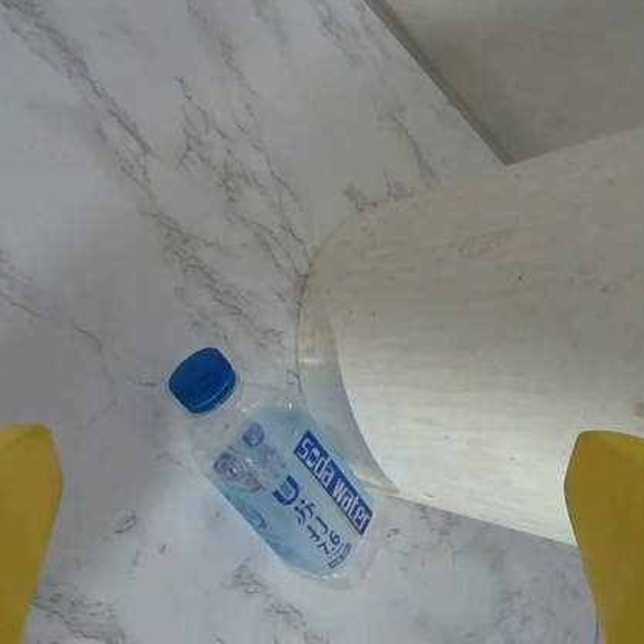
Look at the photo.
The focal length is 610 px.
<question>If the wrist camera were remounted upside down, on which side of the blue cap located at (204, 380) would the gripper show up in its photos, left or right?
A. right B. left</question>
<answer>B.</answer>
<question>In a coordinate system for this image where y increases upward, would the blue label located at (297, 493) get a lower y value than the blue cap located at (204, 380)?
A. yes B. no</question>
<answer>A.</answer>
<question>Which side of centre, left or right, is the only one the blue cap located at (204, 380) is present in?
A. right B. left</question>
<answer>B.</answer>
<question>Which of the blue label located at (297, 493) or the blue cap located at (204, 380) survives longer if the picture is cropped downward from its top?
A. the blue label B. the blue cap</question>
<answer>A.</answer>
